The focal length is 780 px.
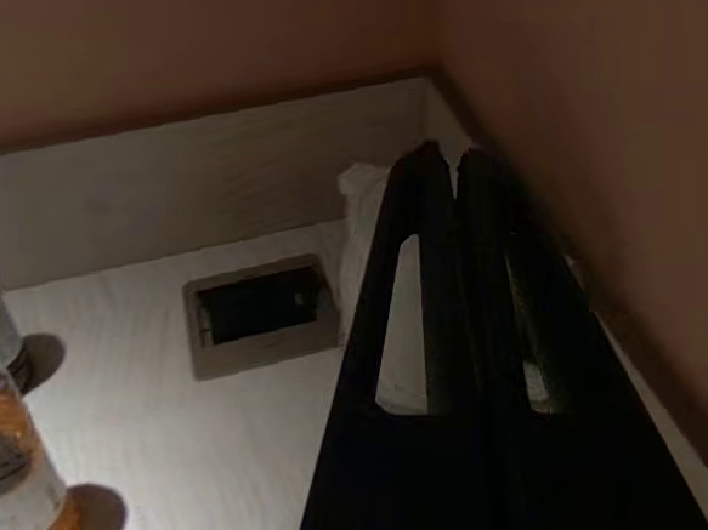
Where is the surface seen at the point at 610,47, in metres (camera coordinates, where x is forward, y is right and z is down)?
(0.432, 0.146, -0.124)

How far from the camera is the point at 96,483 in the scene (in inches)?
24.44

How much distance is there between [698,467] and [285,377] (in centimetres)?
35.5

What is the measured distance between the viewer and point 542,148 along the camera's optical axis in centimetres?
55.7

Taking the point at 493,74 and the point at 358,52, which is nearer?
the point at 493,74

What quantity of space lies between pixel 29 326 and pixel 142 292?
0.343 feet

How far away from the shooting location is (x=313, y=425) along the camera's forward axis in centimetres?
64.1

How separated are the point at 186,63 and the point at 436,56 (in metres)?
0.23

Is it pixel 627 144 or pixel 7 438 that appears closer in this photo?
pixel 627 144

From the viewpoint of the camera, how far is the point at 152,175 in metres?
0.75

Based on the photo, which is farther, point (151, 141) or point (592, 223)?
point (151, 141)

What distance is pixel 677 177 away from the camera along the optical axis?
1.326 feet

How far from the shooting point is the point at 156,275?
0.79 meters

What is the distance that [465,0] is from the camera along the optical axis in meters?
0.63

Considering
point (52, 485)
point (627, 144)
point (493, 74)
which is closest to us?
point (627, 144)

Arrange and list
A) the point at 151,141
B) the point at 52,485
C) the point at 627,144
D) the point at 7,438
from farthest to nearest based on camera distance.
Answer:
the point at 151,141 → the point at 52,485 → the point at 7,438 → the point at 627,144

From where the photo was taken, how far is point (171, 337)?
72.9cm

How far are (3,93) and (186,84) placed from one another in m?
0.15

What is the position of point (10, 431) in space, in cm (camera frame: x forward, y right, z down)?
(49.8, -20.7, 10.0)

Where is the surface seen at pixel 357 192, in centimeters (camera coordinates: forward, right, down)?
(56.0, 0.4, -5.3)

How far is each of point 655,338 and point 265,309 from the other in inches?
14.57

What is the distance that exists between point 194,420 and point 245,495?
3.43 inches

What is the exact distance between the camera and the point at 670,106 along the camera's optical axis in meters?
0.39
